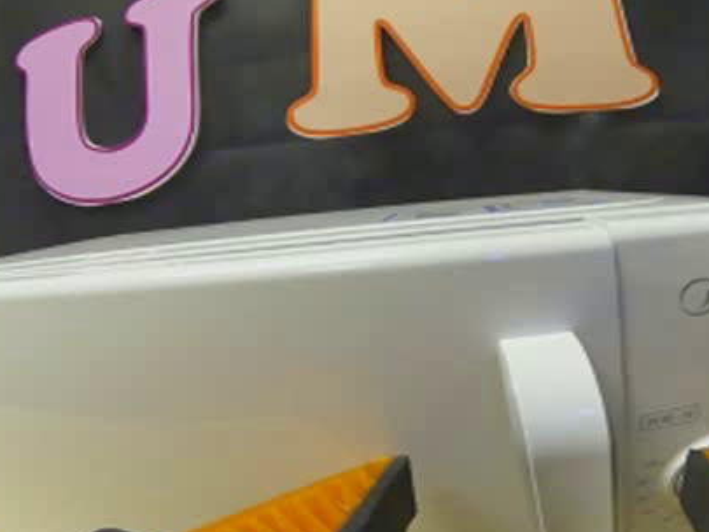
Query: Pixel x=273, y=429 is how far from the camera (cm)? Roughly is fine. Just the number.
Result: 16
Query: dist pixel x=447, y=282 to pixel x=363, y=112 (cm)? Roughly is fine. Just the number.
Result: 40
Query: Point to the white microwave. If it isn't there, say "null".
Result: x=256, y=387
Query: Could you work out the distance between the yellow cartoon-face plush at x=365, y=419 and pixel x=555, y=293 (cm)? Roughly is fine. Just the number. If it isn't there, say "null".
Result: null
